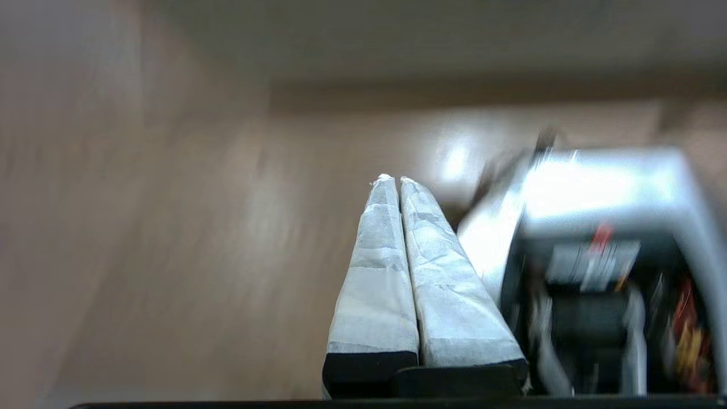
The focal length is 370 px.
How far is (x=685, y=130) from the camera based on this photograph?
0.46 m

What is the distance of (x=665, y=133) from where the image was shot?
45.7 centimetres

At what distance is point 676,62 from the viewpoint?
1.525 feet

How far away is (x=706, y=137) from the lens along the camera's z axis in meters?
0.45

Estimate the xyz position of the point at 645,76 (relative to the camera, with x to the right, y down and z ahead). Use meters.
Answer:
(0.373, -0.177, 0.480)

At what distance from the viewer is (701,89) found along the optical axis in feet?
1.50

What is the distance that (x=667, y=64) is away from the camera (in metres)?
0.47

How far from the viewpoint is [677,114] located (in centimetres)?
45.9

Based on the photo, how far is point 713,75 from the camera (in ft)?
1.49

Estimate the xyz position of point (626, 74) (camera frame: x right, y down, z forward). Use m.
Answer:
(0.351, -0.182, 0.485)

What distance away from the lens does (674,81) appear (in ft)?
1.53
